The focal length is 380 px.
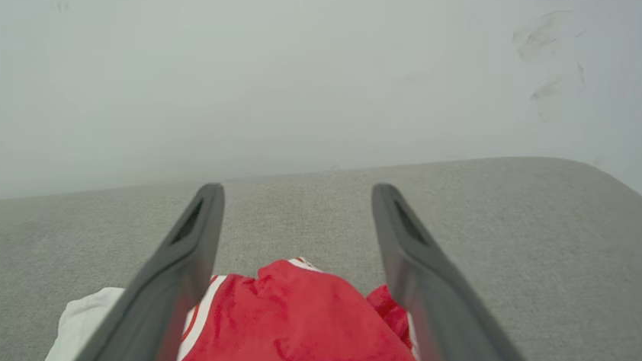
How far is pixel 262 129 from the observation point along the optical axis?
650 mm

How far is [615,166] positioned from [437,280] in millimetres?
782

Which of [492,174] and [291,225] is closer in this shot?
[291,225]

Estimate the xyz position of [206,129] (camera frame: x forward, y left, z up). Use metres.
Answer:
(0.649, 0.206, 0.093)

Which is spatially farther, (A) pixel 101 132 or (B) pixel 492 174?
(A) pixel 101 132

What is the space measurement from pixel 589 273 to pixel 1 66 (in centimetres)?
86.7

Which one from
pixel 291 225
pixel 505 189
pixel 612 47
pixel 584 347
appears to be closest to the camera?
pixel 584 347

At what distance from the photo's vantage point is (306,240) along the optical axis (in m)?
0.358

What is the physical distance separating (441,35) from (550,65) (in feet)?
0.592

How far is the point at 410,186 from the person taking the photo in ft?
1.433

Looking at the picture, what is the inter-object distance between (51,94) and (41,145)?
11.7cm

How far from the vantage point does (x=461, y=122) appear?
2.110 feet

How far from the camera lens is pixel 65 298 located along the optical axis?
31.7 cm

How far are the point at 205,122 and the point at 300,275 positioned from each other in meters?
0.448

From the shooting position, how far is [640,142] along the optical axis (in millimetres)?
660

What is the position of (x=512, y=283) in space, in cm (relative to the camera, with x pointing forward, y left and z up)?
(30.2, -14.9, -8.1)

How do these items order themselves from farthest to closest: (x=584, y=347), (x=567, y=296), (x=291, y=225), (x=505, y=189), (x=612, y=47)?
(x=612, y=47)
(x=505, y=189)
(x=291, y=225)
(x=567, y=296)
(x=584, y=347)

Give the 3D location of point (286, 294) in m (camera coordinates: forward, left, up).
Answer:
(0.267, 0.025, -0.082)

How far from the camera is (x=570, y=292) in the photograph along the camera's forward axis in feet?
0.958

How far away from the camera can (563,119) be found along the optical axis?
2.101ft

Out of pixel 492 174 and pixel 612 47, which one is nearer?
pixel 492 174

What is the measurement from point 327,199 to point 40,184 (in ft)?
2.134

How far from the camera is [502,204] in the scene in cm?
39.6
